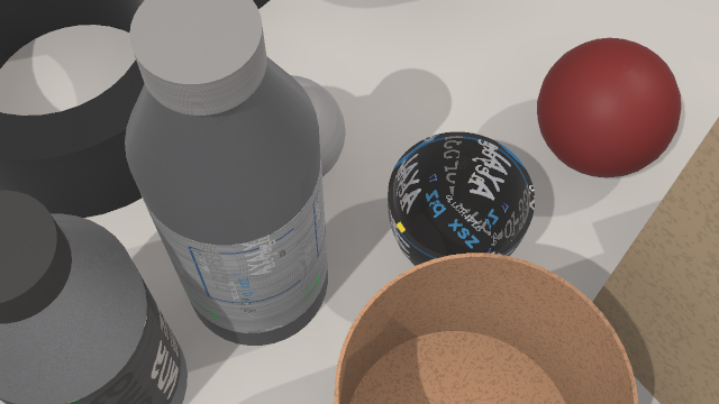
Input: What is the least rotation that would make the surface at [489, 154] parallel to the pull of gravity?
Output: about 3 degrees
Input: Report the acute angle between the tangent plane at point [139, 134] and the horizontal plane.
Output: about 66 degrees
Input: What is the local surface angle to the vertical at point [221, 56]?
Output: about 90 degrees
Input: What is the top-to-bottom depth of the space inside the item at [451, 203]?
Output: about 4 cm
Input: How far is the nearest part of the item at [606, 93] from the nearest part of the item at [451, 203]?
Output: about 2 cm
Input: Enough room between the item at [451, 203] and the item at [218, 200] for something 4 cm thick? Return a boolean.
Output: false
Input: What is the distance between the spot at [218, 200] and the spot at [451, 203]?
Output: about 14 cm
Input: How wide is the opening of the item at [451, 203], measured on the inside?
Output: about 5 cm
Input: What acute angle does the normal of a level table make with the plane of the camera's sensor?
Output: about 64 degrees
